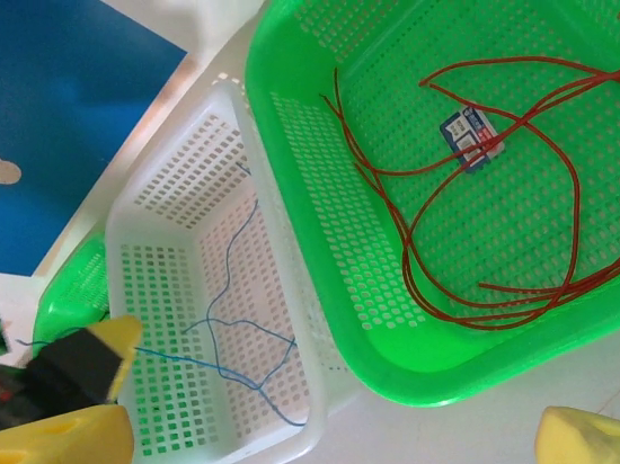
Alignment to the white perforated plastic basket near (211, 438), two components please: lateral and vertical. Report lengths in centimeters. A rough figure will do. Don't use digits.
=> thirteen centimetres to the left, then thirty centimetres down
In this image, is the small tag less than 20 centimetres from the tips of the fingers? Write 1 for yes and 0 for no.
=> 0
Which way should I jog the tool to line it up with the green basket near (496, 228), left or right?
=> right
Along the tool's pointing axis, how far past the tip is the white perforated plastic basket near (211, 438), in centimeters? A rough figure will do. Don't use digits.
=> twenty-seven centimetres
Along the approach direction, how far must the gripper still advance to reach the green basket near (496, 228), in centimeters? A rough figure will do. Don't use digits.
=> twenty-four centimetres
